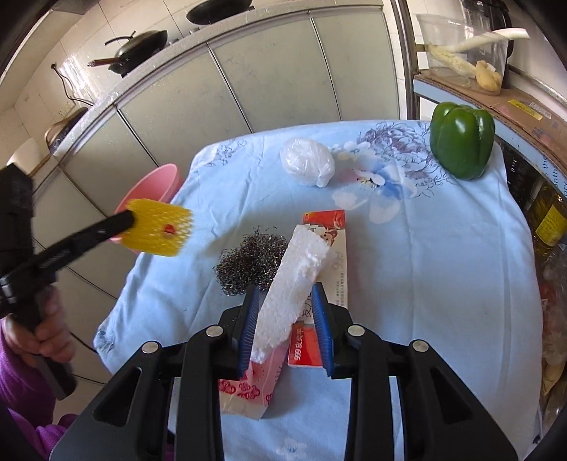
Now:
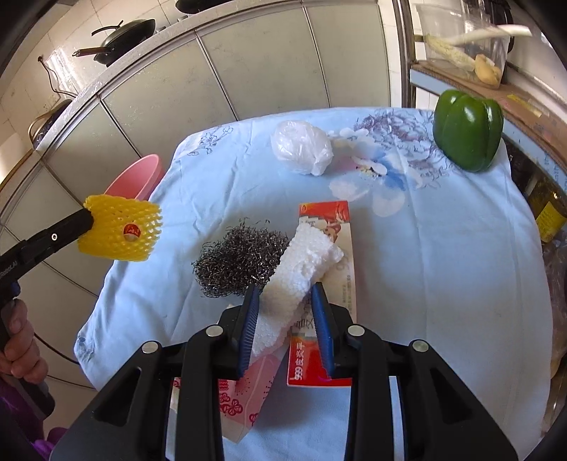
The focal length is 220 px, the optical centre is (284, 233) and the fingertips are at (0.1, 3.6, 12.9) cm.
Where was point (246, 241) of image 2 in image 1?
[258, 246]
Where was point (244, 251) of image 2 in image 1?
[257, 255]
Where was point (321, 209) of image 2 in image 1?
[321, 218]
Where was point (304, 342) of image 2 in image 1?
[303, 328]
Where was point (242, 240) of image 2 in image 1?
[255, 245]
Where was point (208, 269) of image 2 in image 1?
[226, 271]
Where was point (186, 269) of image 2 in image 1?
[204, 268]
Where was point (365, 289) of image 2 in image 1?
[359, 287]
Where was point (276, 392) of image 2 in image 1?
[284, 375]
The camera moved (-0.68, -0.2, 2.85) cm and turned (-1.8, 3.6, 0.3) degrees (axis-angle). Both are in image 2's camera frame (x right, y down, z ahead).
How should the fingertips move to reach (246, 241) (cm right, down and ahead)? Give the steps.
Match in image 1: (258, 246)
Lens distortion: small
Corrected for the turn = (258, 246) rotated by (1.8, -3.6, -0.3) degrees = (244, 239)
Disparity in x = 244 − 246 = -2 px, too small to triangulate
Depth by eye ≈ 16.4 cm
Right of the camera = (x − centre x) × depth / focal length = (246 − 284) × 16.4 / 220 = -2.8 cm
Down from the camera = (y − centre y) × depth / focal length = (241 − 233) × 16.4 / 220 = 0.6 cm
From the fingertips = (right, down, depth) − fingertips = (-2.8, 0.6, 16.4) − (0.1, 3.6, 12.9) = (-2.9, -3.0, 3.5) cm
Between the fingers? no
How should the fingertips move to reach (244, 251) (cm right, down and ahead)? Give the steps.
Match in image 1: (257, 255)
Lens distortion: small
Corrected for the turn = (257, 255) rotated by (1.8, -3.6, -0.3) degrees = (243, 248)
Disparity in y = 248 − 251 = -3 px, too small to triangulate
Depth by eye ≈ 15.8 cm
Right of the camera = (x − centre x) × depth / focal length = (244 − 284) × 15.8 / 220 = -2.9 cm
Down from the camera = (y − centre y) × depth / focal length = (251 − 233) × 15.8 / 220 = 1.3 cm
From the fingertips = (right, down, depth) − fingertips = (-2.9, 1.3, 15.8) − (0.1, 3.6, 12.9) = (-3.0, -2.3, 2.9) cm
Between the fingers? no
